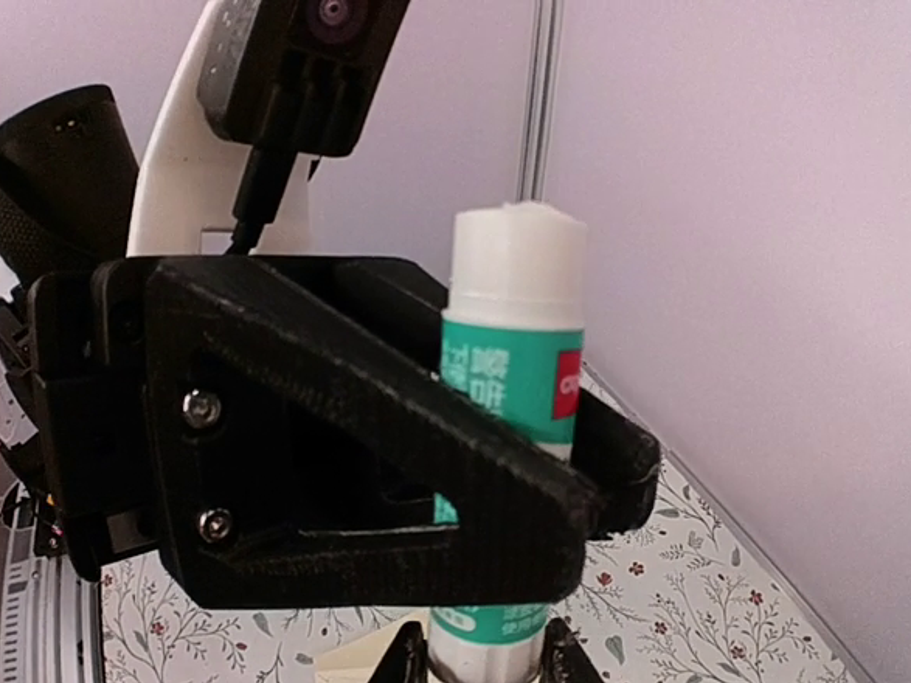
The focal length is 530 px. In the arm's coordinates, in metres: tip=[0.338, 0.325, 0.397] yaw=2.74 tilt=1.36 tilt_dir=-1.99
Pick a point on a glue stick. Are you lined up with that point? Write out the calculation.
Glue stick: pixel (512, 365)
Going straight down, the gripper lands at: (482, 640)
Error right in the image: about -0.001 m
Error up in the image: about 0.007 m
Image right, in the arm's axes = (cos(yaw), sin(yaw)) = (cos(2.74), sin(2.74)) = (-0.920, 0.391)
Image up, in the arm's axes = (-sin(yaw), cos(yaw)) = (-0.391, -0.920)
Move = error right * image right + error up * image up = -0.001 * (-0.920, 0.391) + 0.007 * (-0.391, -0.920) = (-0.002, -0.007) m
New position = tip + move = (0.338, 0.325) + (-0.002, -0.007) = (0.336, 0.318) m
Length of the move = sqrt((-0.002)^2 + (-0.007)^2) = 0.007 m
Lined up (within 0.02 m)? 0.007 < 0.02, so yes
